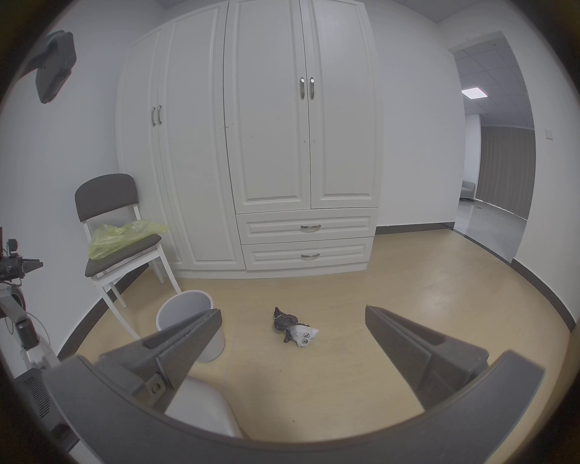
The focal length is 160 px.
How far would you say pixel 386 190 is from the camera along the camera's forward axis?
1.339m

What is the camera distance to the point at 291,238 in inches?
34.29

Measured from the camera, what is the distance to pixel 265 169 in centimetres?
72.1

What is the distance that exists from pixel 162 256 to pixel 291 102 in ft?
3.114

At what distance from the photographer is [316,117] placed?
626 millimetres

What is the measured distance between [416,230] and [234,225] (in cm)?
188.7

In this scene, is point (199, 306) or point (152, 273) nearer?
point (199, 306)

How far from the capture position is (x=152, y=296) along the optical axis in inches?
30.99

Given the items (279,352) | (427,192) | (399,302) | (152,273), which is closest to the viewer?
(279,352)

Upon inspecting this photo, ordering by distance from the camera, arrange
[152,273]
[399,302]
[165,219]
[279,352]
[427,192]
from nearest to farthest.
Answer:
[279,352] → [399,302] → [165,219] → [152,273] → [427,192]

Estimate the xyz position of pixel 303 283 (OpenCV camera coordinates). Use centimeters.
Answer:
(8.6, 31.5, 93.9)

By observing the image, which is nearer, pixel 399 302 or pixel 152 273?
pixel 399 302

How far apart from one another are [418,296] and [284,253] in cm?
84.2

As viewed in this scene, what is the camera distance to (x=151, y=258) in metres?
0.572

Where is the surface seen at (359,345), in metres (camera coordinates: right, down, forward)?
(0.292, 0.474, 0.537)

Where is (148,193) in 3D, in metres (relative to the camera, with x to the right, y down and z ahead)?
(-0.846, -0.231, 0.721)

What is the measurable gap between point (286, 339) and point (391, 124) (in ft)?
5.856

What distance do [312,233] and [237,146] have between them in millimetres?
590

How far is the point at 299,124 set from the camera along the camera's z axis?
2.099ft

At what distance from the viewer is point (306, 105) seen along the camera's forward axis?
0.602 m

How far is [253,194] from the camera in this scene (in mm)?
768

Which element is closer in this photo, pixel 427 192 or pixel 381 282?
pixel 381 282

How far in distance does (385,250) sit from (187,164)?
5.035ft
